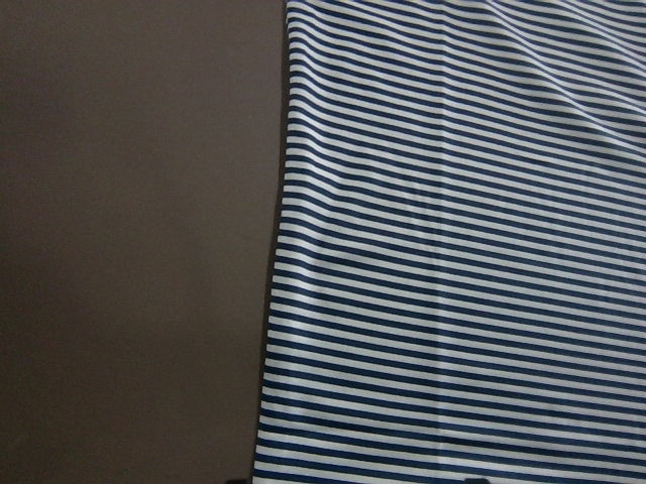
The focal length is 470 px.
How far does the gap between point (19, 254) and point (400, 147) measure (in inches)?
7.31

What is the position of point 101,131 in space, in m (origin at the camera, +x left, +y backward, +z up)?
(0.103, -0.217, 0.053)

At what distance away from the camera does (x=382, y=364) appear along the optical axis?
22.5cm

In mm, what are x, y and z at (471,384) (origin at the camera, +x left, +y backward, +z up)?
(-73, -232, -69)

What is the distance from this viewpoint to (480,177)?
0.825 ft

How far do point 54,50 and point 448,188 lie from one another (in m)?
0.204

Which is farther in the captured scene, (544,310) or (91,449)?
(544,310)

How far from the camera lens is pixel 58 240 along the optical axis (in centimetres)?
20.6

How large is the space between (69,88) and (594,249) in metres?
0.280

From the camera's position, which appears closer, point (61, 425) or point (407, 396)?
point (61, 425)

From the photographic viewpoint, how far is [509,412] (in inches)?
9.14

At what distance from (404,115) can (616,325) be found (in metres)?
0.160

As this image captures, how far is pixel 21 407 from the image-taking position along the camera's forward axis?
0.632 ft

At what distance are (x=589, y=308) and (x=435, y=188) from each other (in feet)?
0.346

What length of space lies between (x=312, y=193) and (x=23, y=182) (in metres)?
0.129

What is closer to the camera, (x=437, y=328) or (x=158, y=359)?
(x=158, y=359)

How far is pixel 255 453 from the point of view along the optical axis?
0.681 feet

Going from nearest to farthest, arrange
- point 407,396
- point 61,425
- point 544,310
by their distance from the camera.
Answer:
point 61,425, point 407,396, point 544,310

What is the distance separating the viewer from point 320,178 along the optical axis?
233mm

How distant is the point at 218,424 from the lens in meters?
0.206

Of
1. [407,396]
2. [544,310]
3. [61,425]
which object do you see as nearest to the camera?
[61,425]

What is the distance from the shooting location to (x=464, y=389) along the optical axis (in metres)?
0.230

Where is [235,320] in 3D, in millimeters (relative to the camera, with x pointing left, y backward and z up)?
(40, -215, -35)
